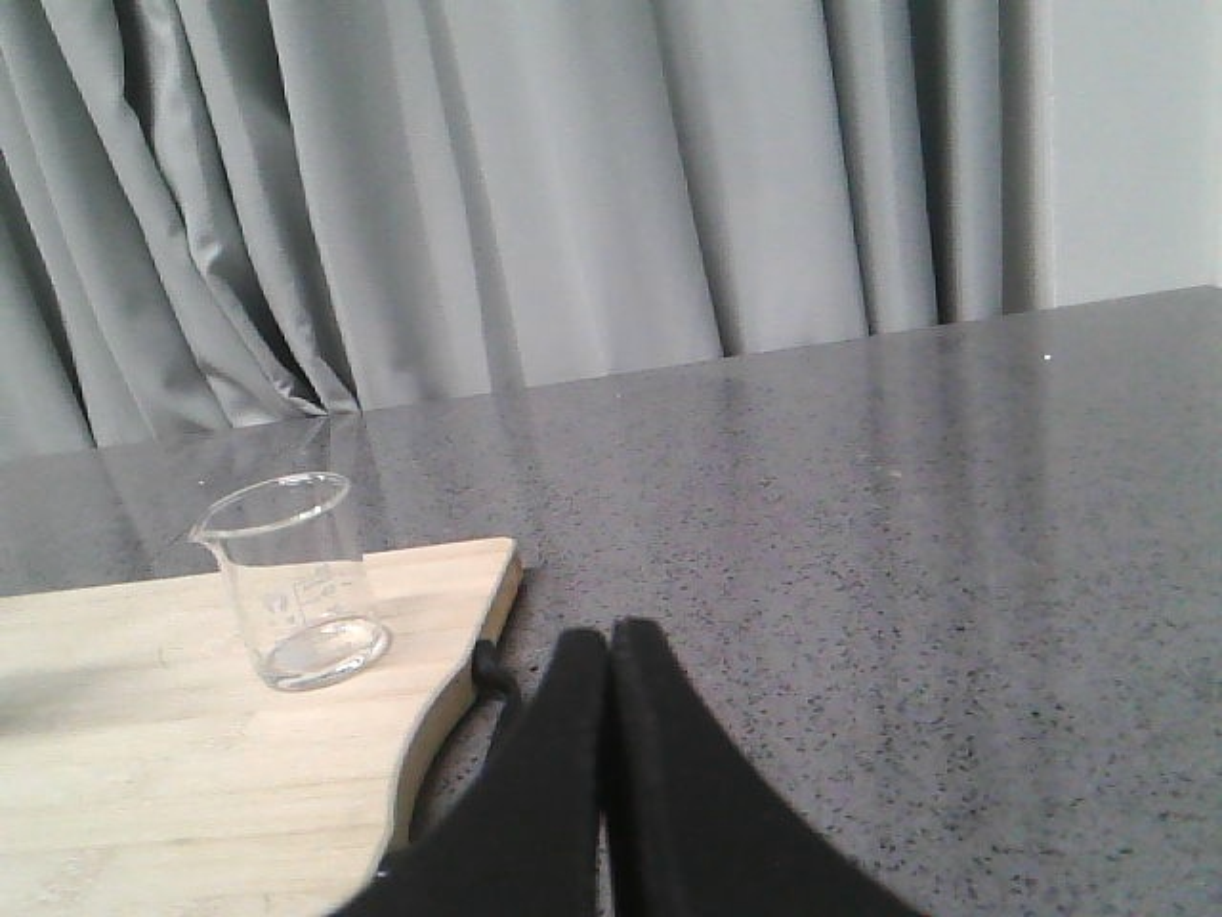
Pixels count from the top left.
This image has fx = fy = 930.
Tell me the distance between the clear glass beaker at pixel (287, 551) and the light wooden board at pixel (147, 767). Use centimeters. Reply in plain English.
The distance from the clear glass beaker at pixel (287, 551) to the light wooden board at pixel (147, 767) is 7.5 cm.
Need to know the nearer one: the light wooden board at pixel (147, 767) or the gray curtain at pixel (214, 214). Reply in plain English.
Measured from the camera, the closer of the light wooden board at pixel (147, 767) and the gray curtain at pixel (214, 214) is the light wooden board.
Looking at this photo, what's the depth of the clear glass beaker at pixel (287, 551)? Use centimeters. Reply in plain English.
The distance between the lens and the clear glass beaker at pixel (287, 551) is 30.5 cm.
